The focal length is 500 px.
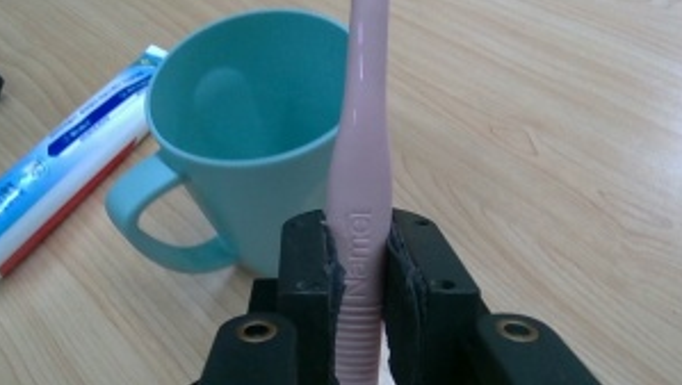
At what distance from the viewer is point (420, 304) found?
0.08 meters

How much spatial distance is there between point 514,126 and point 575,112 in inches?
1.51

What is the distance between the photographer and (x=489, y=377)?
0.217ft

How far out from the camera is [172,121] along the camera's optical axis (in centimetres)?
20.6

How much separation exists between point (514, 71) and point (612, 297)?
6.27 inches

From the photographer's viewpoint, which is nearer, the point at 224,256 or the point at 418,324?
the point at 418,324

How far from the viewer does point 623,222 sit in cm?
25.9

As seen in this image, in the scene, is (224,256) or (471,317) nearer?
(471,317)

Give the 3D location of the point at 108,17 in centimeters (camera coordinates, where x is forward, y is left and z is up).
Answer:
(40.0, 18.9, 14.3)

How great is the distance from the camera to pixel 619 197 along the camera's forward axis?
0.27m

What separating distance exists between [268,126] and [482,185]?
121mm

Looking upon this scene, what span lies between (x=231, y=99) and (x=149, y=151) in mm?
101

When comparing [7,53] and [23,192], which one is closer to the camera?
[23,192]

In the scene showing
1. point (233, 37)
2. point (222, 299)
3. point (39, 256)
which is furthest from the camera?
point (39, 256)

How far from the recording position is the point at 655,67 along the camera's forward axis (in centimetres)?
32.5

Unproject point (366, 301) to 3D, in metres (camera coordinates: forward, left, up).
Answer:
(0.095, -0.005, -0.021)

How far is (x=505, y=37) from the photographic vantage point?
352mm

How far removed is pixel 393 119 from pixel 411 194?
0.192ft

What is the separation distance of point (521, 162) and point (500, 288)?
81 millimetres

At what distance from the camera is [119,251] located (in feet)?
0.87

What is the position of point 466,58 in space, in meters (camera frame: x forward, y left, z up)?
(0.342, -0.083, 0.089)

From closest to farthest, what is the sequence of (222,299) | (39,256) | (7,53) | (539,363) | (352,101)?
(539,363)
(352,101)
(222,299)
(39,256)
(7,53)

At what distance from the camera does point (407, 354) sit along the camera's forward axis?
0.265 feet
